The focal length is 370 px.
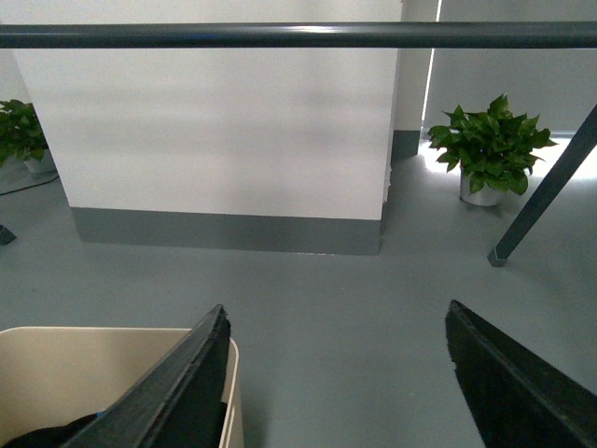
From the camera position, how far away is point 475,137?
1.221 meters

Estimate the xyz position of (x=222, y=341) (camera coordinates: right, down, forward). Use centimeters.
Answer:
(-1.8, 2.7, 8.9)

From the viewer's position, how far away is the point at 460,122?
50.85 inches

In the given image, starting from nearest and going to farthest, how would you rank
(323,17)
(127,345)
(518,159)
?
1. (127,345)
2. (323,17)
3. (518,159)

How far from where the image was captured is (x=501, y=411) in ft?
0.250

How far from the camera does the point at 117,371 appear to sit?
57.4 cm

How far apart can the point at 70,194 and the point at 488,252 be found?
4.158 feet

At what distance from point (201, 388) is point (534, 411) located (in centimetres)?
6.4

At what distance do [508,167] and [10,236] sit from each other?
165.7 cm

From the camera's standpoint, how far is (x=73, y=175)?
107.3cm

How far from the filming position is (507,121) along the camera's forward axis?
4.071 feet

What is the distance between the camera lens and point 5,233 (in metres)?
1.200

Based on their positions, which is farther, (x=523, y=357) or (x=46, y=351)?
(x=46, y=351)

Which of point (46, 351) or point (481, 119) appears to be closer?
point (46, 351)

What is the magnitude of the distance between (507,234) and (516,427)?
1011 millimetres

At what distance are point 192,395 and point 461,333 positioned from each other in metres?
0.064

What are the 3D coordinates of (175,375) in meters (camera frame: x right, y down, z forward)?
(-0.024, 0.028, 0.071)

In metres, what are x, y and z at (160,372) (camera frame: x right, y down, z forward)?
(-0.027, 0.028, 0.072)

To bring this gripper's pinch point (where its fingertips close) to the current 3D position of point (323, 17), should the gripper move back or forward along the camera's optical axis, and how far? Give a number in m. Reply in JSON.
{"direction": "forward", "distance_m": 0.672}

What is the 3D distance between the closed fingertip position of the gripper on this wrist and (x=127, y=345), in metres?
0.538

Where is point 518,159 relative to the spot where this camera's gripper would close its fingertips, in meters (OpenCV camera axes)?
(0.716, -0.252, 1.115)

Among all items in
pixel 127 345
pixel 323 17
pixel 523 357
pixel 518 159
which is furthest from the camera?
pixel 518 159

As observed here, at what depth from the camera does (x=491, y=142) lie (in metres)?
1.215

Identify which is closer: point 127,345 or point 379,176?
point 127,345

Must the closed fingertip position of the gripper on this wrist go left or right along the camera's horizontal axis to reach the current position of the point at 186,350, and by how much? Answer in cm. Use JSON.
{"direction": "left", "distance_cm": 3.2}

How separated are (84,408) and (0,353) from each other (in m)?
0.167

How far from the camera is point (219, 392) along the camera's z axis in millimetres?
90
